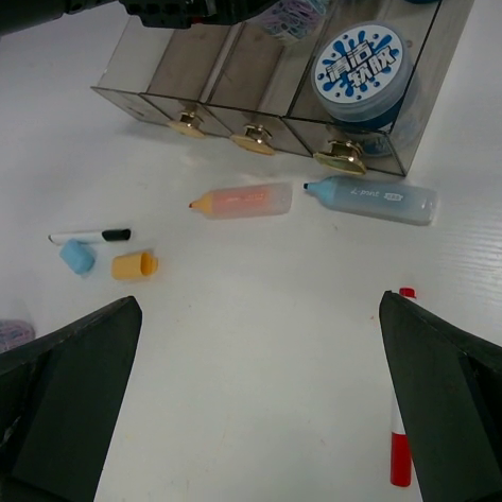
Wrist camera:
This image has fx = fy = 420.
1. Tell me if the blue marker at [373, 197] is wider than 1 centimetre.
yes
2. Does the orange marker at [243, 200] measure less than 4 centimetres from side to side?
yes
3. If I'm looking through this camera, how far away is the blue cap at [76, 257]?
43.7 centimetres
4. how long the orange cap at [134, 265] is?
4.5 centimetres
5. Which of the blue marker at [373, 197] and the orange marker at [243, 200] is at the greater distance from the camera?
the orange marker
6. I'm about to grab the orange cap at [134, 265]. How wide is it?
2.6 centimetres
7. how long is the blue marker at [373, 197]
10.3 centimetres
